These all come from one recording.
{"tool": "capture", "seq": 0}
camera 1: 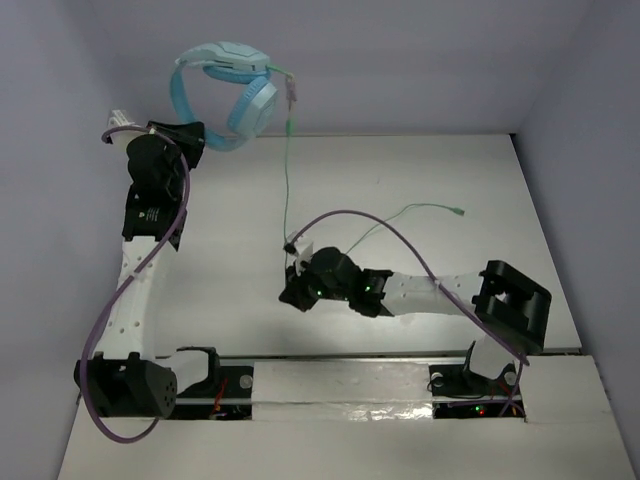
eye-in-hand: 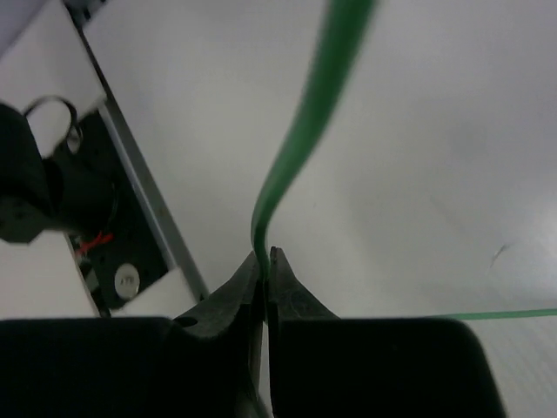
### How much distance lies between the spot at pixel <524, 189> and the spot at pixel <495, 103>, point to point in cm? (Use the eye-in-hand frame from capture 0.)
5.5 cm

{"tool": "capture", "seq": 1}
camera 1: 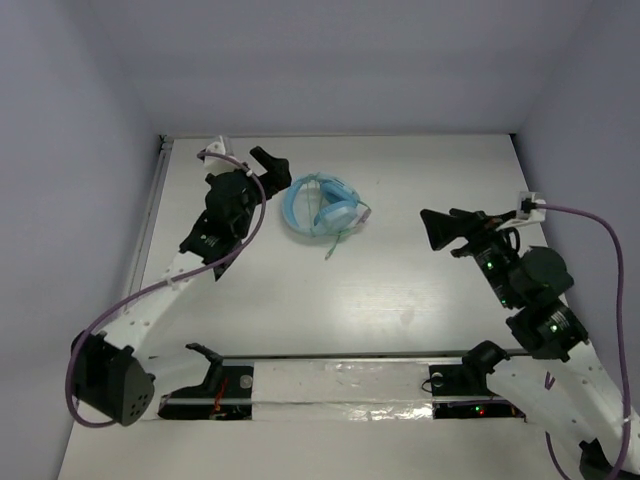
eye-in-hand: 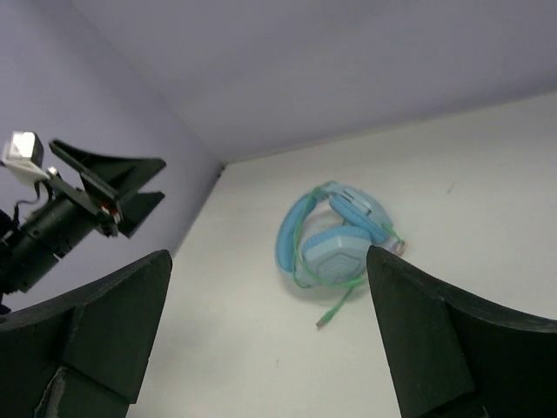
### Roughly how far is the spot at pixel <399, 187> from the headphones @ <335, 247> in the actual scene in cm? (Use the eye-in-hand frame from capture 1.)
20.8 cm

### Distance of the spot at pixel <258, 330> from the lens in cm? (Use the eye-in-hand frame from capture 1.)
58.5 cm

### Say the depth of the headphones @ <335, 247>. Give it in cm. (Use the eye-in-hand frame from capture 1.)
48.2 cm

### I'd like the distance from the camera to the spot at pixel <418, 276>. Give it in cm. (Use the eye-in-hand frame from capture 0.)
21.2 cm

